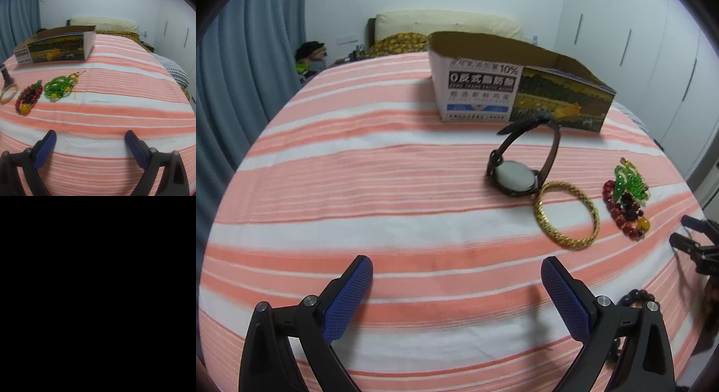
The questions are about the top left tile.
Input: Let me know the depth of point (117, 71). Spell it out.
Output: Twenty centimetres.
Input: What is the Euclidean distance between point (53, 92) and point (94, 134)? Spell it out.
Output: Nine centimetres.
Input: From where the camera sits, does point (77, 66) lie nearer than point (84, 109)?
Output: No.
